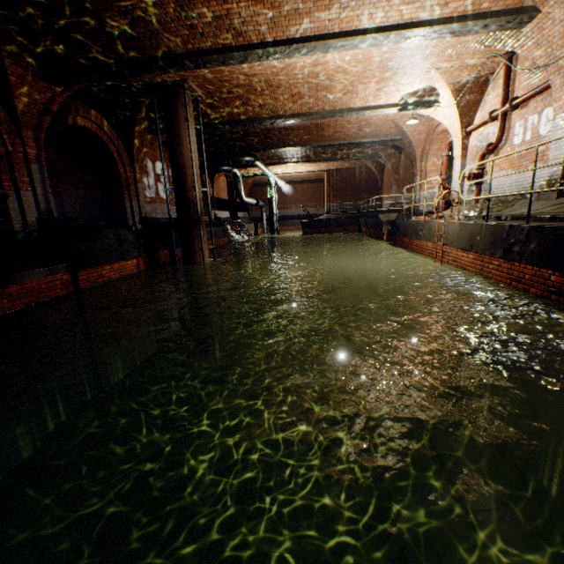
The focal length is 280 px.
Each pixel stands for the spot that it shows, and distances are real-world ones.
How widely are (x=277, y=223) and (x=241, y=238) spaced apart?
221 inches

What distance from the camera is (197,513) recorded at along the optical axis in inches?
223

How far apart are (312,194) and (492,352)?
106ft

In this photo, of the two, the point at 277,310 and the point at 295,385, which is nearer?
the point at 295,385

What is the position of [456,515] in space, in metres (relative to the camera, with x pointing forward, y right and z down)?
(4.98, 3.07, 4.12)

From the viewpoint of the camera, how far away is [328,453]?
6922 mm

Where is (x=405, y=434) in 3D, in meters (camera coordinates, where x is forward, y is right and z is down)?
(6.95, 3.05, 3.75)

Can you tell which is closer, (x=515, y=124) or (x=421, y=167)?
(x=515, y=124)

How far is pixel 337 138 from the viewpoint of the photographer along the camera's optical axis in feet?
51.8

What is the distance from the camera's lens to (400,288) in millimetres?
12727

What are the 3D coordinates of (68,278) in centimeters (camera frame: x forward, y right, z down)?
(717, -543, -8)

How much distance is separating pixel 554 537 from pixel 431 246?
23.2 ft

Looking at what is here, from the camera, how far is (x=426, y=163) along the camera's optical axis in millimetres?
15273

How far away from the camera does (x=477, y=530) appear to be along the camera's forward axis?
4.62m

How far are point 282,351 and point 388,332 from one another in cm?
465

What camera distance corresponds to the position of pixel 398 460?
20.6ft

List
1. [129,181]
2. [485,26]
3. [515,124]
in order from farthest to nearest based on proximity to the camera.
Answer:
1. [129,181]
2. [515,124]
3. [485,26]

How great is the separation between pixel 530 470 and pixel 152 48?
38.9 ft

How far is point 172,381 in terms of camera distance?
9.48m

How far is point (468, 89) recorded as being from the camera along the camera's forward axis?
984cm

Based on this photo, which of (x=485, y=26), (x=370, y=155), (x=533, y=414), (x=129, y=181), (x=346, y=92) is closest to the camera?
(x=533, y=414)

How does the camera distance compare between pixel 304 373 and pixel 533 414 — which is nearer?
pixel 533 414

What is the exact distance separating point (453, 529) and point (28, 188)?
12.8 metres
